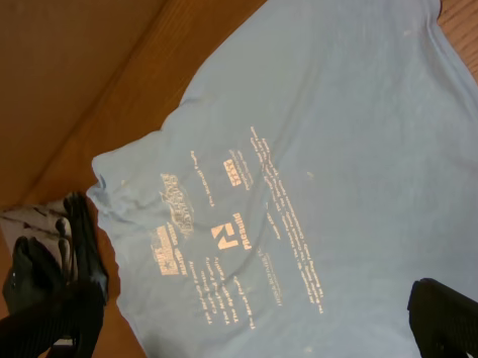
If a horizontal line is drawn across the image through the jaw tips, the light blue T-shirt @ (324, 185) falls above it.
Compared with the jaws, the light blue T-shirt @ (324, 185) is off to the right.
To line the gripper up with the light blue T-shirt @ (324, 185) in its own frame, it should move 3.3 inches right and 4.3 inches down.
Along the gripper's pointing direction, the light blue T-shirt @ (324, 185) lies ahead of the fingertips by 11.6 inches.
